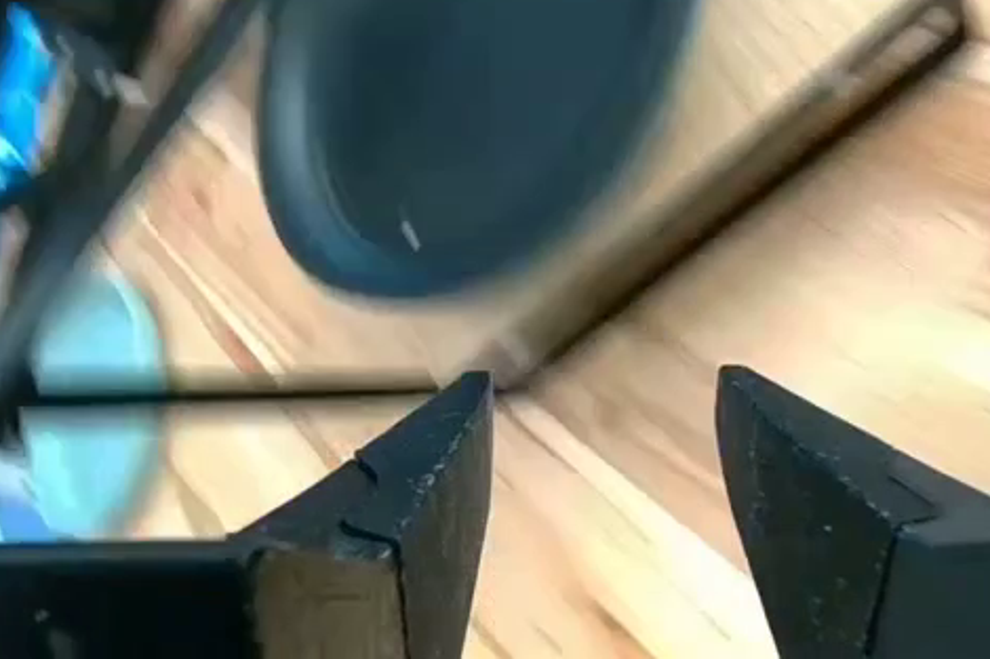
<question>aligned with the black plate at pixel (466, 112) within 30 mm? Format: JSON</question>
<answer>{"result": false}</answer>
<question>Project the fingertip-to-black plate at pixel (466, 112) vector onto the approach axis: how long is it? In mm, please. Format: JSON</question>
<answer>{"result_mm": 147}</answer>
